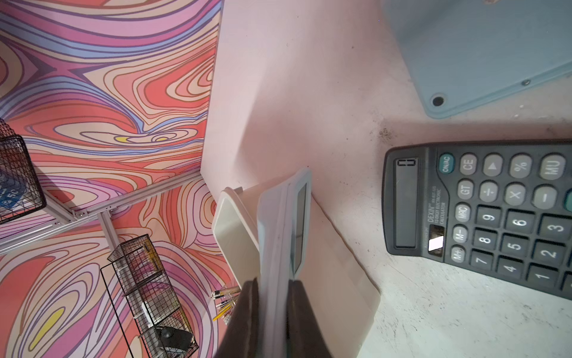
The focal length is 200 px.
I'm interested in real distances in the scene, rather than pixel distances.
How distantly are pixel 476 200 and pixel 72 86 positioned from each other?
0.65 m

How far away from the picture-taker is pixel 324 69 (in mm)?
269

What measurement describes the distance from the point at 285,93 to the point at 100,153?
56.5 centimetres

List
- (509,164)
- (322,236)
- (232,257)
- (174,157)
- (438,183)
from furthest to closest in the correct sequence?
(174,157) → (232,257) → (322,236) → (438,183) → (509,164)

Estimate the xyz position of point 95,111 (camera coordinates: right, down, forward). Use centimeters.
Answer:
(-41.8, -14.4, 46.2)

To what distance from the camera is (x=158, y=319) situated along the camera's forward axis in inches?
21.89

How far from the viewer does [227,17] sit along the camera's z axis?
0.39m

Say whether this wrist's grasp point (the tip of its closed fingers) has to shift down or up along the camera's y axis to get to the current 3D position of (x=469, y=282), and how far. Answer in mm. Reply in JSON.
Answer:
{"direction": "down", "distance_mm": 58}

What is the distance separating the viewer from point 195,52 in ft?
1.55

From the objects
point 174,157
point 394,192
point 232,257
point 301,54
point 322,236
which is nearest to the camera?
point 394,192

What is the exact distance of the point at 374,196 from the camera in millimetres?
278

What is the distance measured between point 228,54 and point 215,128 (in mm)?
229

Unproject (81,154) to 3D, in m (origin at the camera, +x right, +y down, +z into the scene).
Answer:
(-0.519, -0.061, 0.534)

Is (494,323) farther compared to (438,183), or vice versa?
(494,323)

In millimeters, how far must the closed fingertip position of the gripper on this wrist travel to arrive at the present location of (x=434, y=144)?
193

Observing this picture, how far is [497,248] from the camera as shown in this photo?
0.588 feet

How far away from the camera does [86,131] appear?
48.9 cm

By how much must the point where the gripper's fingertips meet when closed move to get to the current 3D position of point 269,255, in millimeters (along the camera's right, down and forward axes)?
(-4, -14, 7)

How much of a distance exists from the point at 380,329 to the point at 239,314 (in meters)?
0.41

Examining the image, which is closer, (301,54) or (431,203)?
(431,203)

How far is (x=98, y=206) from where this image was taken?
725mm

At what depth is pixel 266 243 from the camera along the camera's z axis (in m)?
0.11

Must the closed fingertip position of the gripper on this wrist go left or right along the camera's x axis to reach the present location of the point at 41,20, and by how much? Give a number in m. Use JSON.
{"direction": "left", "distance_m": 0.359}

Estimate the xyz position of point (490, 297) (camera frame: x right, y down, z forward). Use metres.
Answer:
(0.229, 0.118, 0.214)

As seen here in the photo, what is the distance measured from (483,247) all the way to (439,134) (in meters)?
0.10

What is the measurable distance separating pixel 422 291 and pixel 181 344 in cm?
61.2

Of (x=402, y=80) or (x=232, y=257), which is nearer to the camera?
(x=402, y=80)
